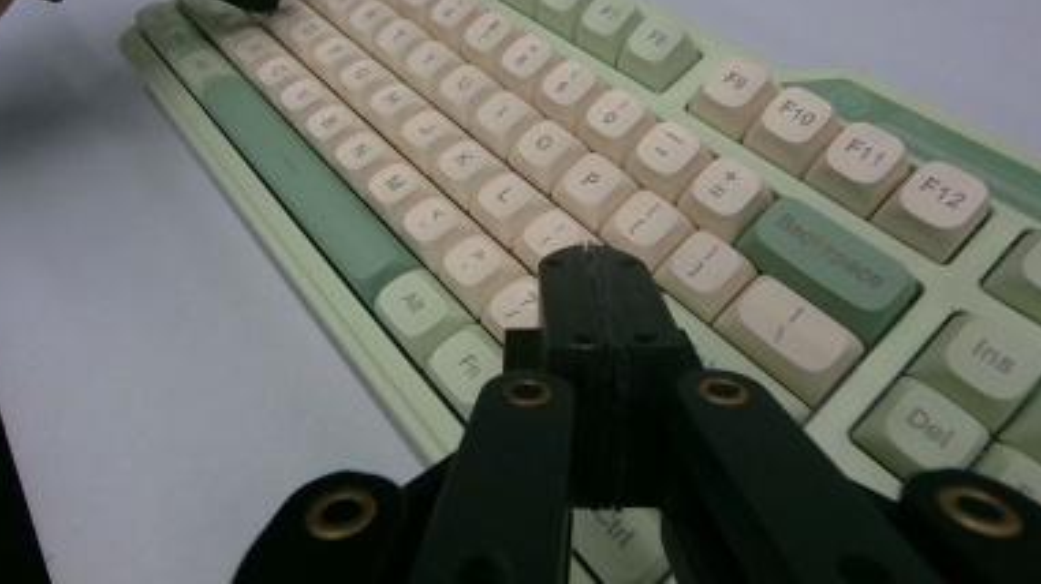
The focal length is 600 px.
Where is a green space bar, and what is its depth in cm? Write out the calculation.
Position in the image: (345, 227)
Edges: (282, 201), (326, 164)
Span in pixels = sqrt((326 - 282)^2 + (201 - 164)^2) = 57 px
True span: about 1.7 cm
Distance = focal length * true span / span in pixels = 600 * 1.7 / 57 = 17.9 cm
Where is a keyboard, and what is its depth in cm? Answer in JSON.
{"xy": [468, 113], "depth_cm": 18.2}
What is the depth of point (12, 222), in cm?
23.2
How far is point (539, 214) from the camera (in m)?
0.158
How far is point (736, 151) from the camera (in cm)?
15.7
